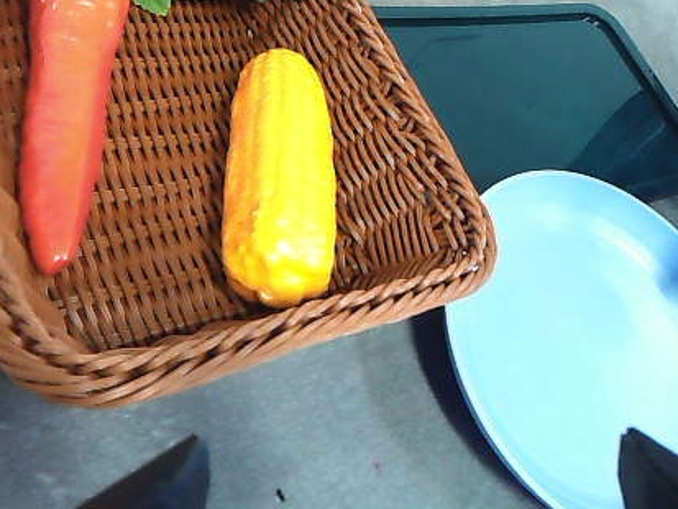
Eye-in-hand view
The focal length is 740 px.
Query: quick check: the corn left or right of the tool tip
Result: From what I can see, left.
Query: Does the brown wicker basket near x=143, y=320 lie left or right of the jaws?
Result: Left, no doubt.
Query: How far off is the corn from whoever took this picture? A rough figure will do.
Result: It's about 28 cm away.
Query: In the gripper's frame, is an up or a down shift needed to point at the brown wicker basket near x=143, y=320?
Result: Go down.
